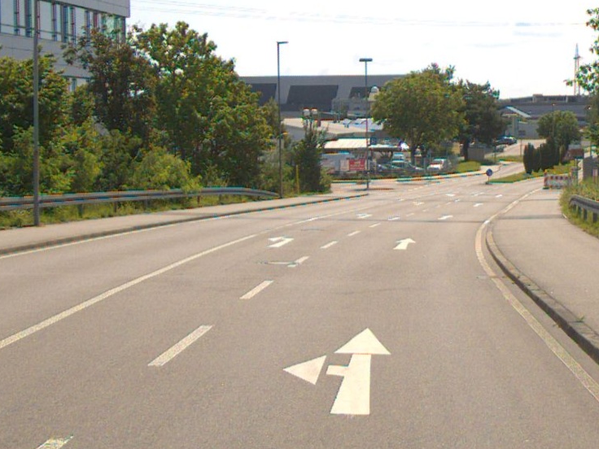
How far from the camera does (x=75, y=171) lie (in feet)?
130

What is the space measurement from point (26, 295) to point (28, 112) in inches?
1057

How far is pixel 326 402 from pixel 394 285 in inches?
370

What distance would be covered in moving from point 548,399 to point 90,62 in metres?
47.7

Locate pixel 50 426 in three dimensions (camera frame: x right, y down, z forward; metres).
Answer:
(-1.49, 1.15, 8.05)

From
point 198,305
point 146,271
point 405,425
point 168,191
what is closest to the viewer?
point 405,425

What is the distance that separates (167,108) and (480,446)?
54.9 metres

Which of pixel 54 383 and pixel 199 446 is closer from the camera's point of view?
pixel 199 446

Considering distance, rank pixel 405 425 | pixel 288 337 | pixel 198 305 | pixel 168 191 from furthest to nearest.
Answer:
pixel 168 191, pixel 198 305, pixel 288 337, pixel 405 425

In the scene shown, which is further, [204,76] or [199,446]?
[204,76]

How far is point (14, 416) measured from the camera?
8442 mm

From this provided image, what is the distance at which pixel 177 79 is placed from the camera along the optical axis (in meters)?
65.1

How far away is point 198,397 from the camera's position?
907 cm

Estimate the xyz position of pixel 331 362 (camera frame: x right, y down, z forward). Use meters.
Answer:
(0.26, 1.07, 10.73)

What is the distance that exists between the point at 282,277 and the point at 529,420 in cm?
1118

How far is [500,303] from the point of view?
15.8 meters

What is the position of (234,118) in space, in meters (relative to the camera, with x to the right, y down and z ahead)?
(-3.32, -5.21, 68.04)

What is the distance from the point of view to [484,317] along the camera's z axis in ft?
46.5

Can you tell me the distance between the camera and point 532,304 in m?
15.5

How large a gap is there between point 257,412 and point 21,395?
174 cm

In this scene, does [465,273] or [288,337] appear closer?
[288,337]

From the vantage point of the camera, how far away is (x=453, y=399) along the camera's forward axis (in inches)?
354

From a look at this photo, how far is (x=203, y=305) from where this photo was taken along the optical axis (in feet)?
50.4
